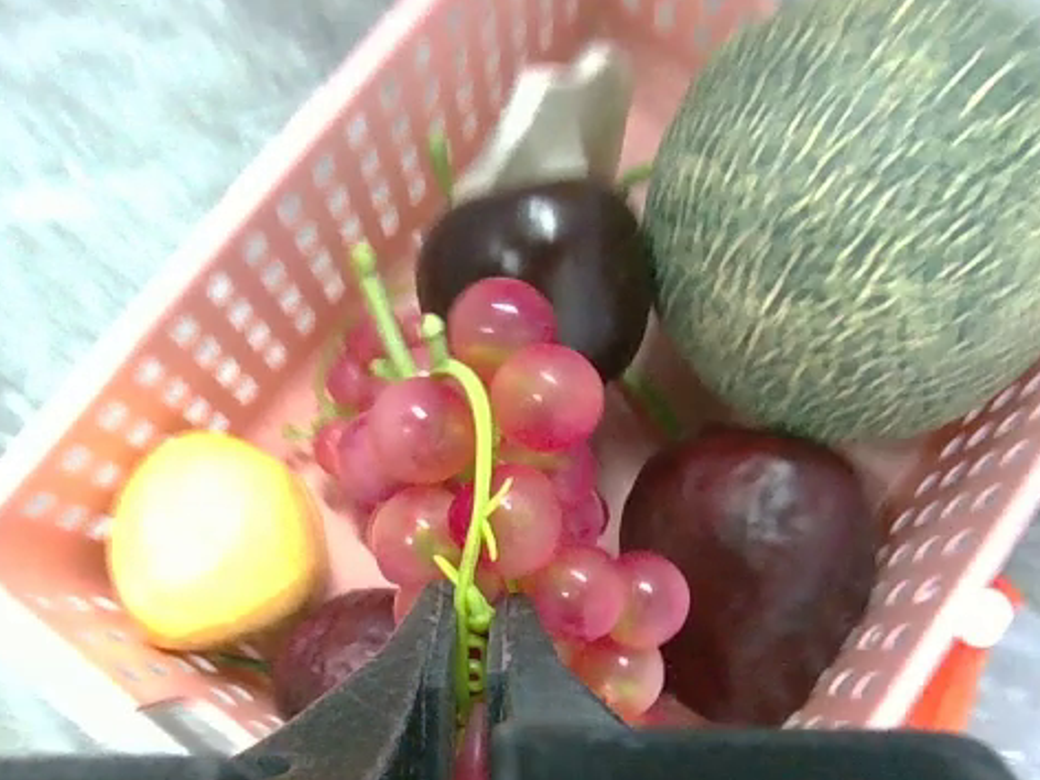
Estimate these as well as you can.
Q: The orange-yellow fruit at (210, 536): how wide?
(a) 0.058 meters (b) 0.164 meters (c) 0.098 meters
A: (a)
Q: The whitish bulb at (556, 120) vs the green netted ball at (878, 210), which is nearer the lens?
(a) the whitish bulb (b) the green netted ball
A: (b)
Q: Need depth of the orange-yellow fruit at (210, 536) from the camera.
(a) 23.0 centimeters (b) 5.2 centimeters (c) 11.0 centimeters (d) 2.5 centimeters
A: (a)
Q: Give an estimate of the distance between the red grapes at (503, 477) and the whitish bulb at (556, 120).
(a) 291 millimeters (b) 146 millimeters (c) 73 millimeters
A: (b)
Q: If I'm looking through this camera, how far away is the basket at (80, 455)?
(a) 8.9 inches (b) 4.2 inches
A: (a)
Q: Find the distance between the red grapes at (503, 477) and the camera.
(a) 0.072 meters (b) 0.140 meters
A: (b)
